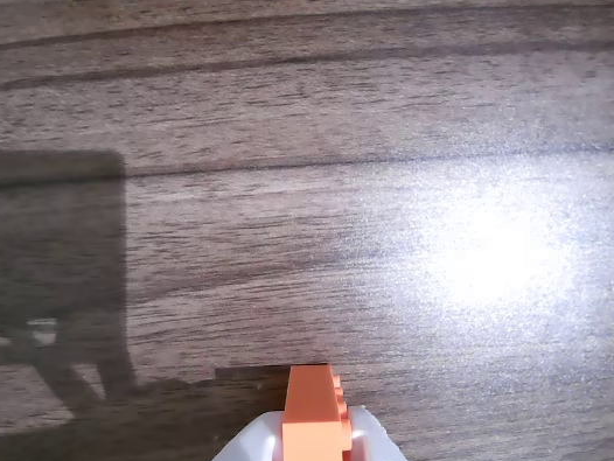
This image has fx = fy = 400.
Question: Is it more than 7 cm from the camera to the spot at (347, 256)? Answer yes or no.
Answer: Yes

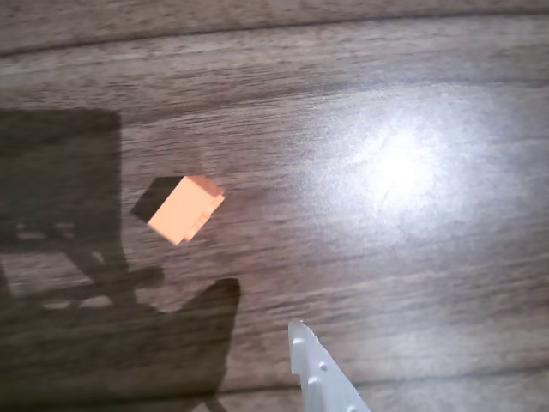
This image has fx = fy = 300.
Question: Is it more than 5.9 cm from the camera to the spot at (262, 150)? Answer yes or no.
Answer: Yes

